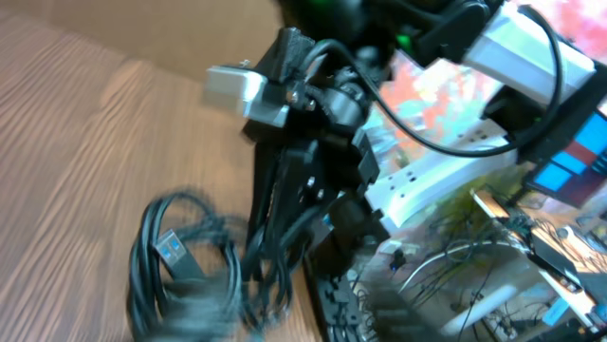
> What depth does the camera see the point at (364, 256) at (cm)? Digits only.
42.6
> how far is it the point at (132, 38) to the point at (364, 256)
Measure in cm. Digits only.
72.4
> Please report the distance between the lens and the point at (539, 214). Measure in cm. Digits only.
161.3
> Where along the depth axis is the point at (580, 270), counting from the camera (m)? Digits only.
1.301
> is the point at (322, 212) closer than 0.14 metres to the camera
no
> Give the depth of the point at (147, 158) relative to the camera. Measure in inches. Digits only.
20.9
